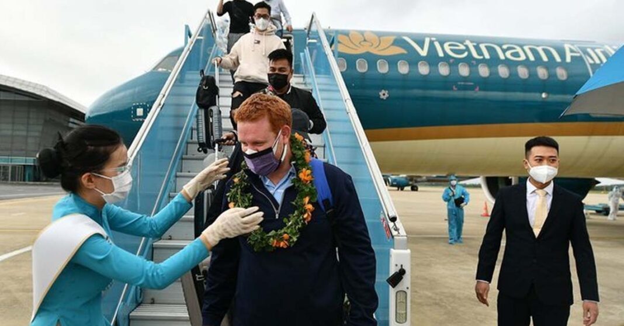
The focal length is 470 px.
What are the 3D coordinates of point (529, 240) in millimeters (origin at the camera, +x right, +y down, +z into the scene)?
(1270, 452, 2754)

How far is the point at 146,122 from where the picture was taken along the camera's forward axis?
12.2 ft

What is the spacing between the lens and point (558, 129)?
9.18 m

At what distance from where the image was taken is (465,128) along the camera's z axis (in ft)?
29.4

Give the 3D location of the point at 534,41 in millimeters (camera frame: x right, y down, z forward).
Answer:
(4864, -2646, 10297)

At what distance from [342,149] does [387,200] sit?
1604mm

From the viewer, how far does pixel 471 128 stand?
897 centimetres

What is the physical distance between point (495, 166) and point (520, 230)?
709cm

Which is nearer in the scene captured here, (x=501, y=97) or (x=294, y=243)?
(x=294, y=243)

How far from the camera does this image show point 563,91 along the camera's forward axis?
30.8 ft

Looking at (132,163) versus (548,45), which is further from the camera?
(548,45)

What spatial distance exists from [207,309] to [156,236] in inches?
22.6

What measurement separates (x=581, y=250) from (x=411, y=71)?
21.8 ft

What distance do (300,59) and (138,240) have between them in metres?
5.49

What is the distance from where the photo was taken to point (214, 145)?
4145 millimetres

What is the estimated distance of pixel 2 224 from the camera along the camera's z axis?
12055mm

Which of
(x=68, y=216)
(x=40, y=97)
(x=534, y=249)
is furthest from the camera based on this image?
(x=40, y=97)

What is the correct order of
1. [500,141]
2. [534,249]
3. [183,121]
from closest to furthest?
[534,249] → [183,121] → [500,141]

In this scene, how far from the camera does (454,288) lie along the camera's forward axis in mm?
6332

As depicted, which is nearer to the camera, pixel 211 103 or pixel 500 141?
pixel 211 103

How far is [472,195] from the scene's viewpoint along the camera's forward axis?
154 ft

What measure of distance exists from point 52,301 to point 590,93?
4.04m

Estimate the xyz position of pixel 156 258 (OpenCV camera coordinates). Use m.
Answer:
(-1.21, 0.74, 3.66)
